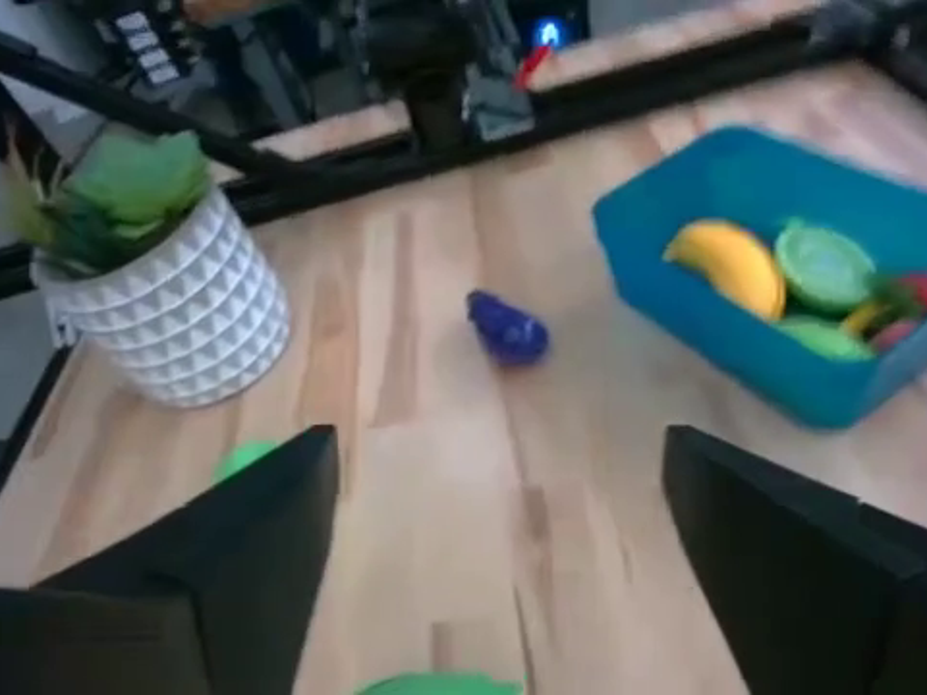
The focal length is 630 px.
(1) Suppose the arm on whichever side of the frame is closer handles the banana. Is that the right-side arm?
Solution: yes
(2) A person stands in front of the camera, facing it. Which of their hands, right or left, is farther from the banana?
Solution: right
